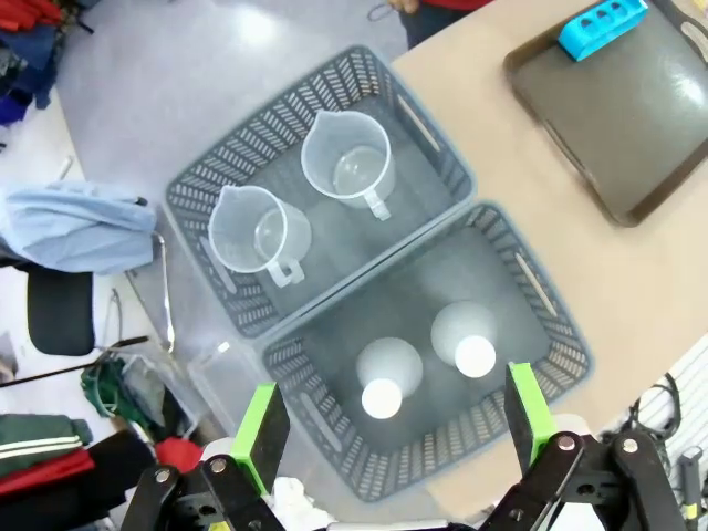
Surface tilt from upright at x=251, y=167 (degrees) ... 3
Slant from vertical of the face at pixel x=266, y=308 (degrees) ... 5
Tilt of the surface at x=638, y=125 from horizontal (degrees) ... 1
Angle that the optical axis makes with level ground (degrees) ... 80
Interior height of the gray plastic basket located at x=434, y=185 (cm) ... 12.4
